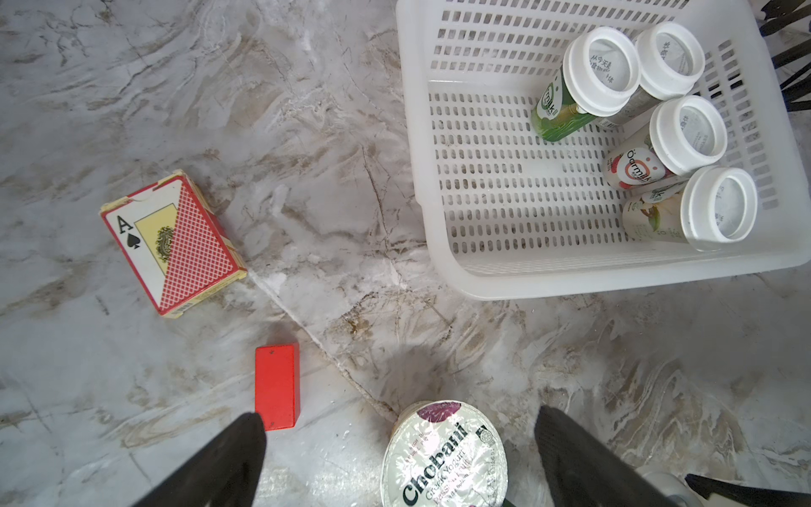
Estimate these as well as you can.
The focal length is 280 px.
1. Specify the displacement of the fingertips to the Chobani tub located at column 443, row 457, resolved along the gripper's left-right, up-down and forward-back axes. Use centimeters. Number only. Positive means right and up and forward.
[3.0, -12.0, 6.1]
